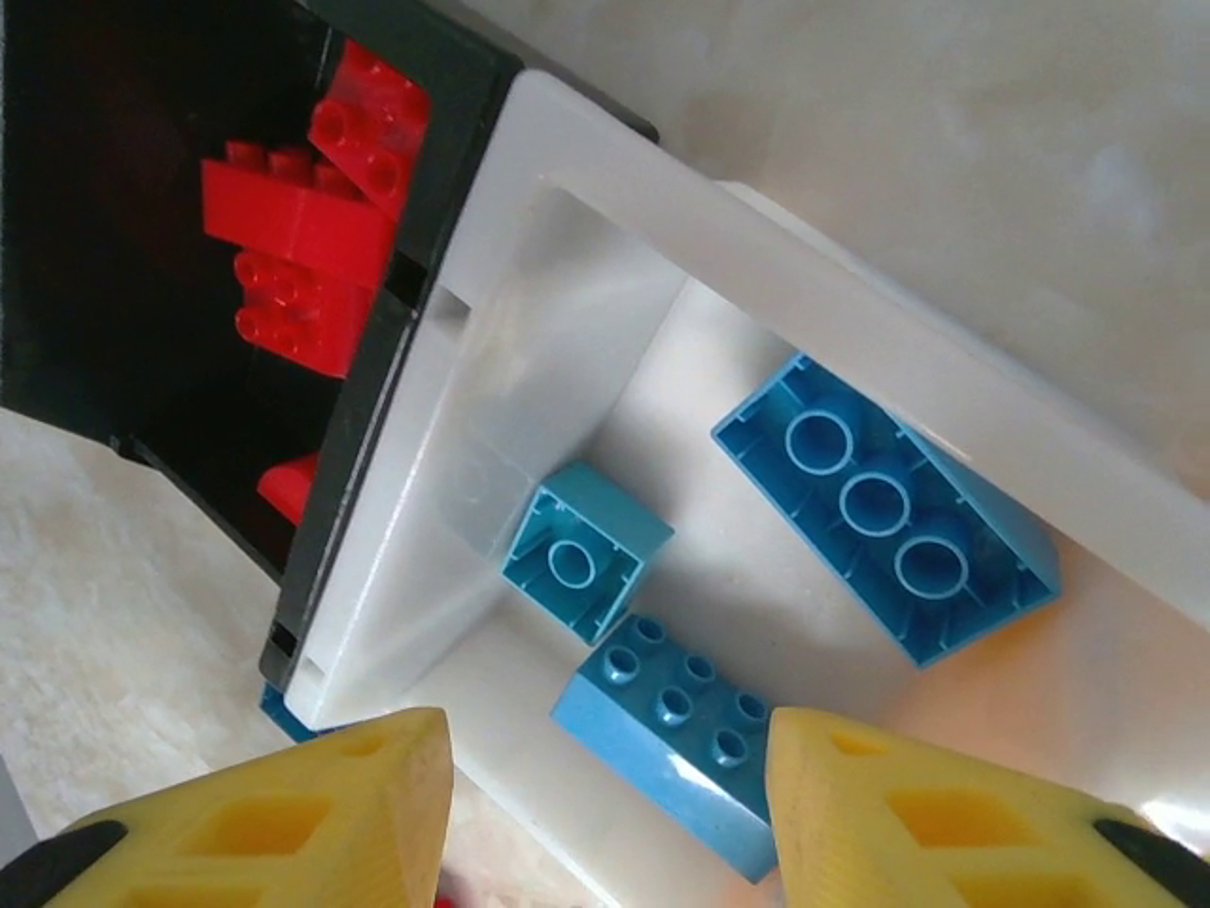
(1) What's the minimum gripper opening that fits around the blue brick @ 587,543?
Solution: 3.2 cm
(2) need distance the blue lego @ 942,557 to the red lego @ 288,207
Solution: 16.7 cm
